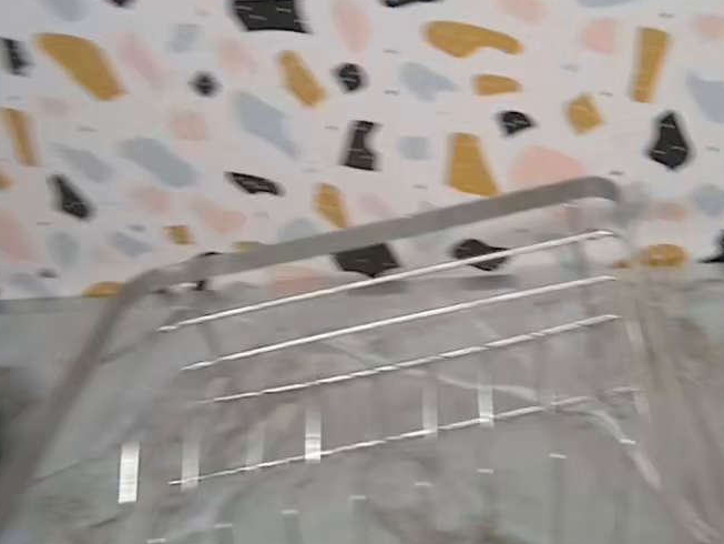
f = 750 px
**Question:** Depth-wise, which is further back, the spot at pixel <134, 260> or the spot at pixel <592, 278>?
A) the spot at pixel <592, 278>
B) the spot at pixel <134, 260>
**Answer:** B) the spot at pixel <134, 260>

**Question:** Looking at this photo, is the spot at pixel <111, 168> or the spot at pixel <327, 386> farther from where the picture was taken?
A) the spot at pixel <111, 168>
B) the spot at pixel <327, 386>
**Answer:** A) the spot at pixel <111, 168>

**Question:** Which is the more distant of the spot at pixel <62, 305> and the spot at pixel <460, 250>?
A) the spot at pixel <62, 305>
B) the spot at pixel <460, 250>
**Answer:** A) the spot at pixel <62, 305>

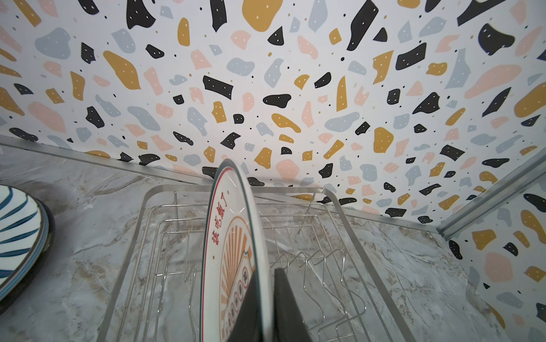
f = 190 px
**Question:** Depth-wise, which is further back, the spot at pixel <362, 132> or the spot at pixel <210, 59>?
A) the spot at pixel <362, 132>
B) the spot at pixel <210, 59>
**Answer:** A) the spot at pixel <362, 132>

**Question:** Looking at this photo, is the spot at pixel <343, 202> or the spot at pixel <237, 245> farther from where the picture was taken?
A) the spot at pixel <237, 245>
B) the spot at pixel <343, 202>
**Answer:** B) the spot at pixel <343, 202>

